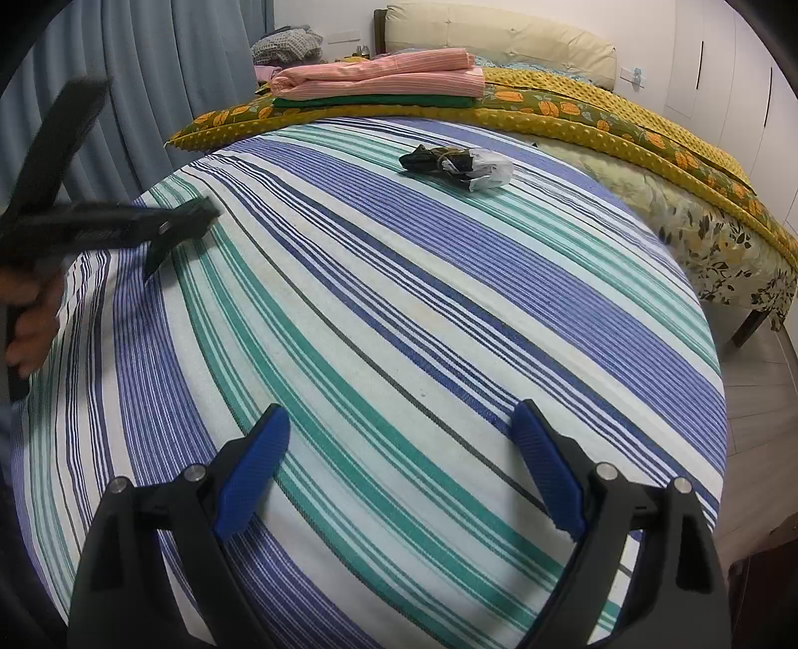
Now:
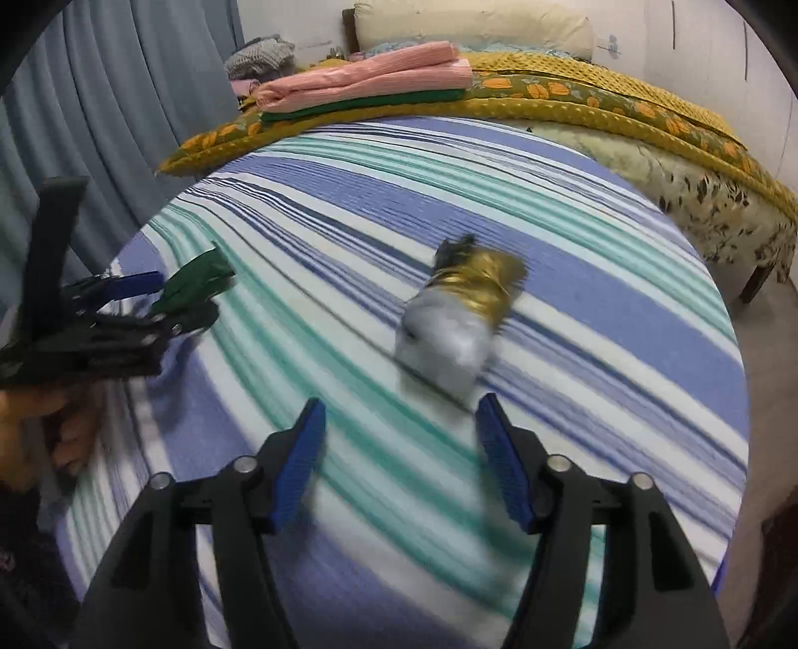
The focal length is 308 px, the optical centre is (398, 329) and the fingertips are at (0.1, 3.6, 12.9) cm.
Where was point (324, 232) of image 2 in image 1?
[308, 215]
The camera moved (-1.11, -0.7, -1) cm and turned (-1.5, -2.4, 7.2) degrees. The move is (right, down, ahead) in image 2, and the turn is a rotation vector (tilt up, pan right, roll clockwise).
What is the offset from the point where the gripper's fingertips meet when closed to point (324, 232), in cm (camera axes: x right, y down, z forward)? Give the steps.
Match in image 1: (308, 215)
Lens distortion: too large to triangulate
Estimated depth: about 21.8 cm
Right of the camera: about -5.5 cm
Down from the camera: about -7.3 cm
Offset = (right, down, depth) - fingertips = (-5.5, -7.3, 21.8) - (0.1, 3.6, 12.9) = (-5.6, -10.9, 8.9) cm
Between the fingers? no
